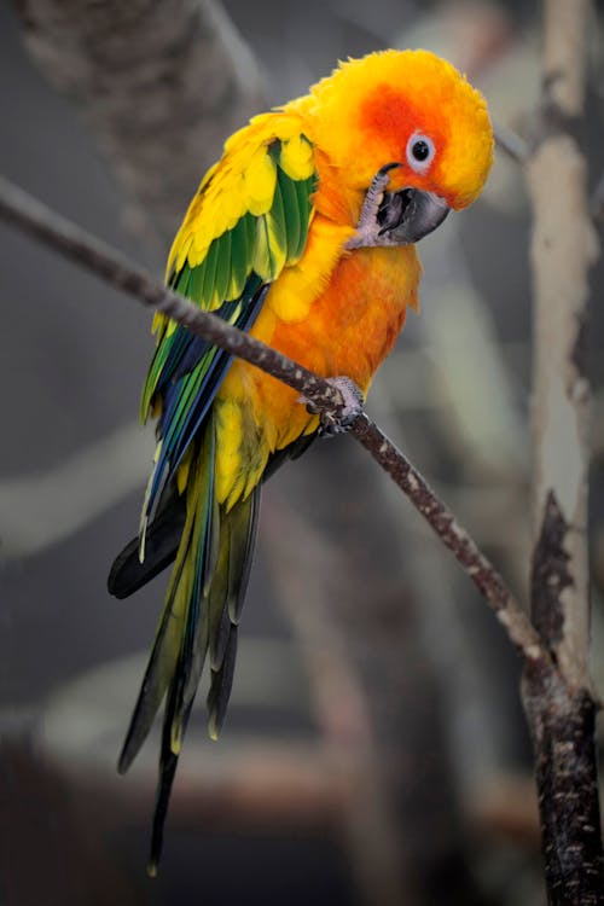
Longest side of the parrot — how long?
Approx. 11.0 inches

